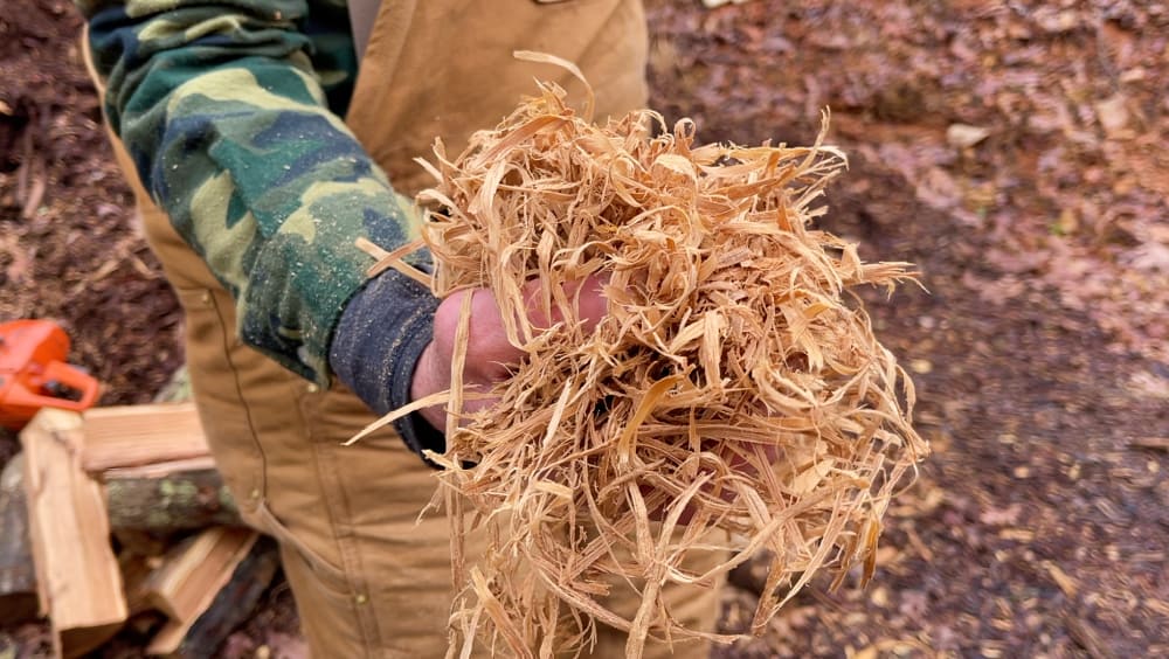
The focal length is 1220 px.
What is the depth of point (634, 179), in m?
0.541
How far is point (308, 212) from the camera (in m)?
0.659
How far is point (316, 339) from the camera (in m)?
0.657
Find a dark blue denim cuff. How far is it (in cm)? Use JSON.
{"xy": [387, 349], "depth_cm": 62.4}
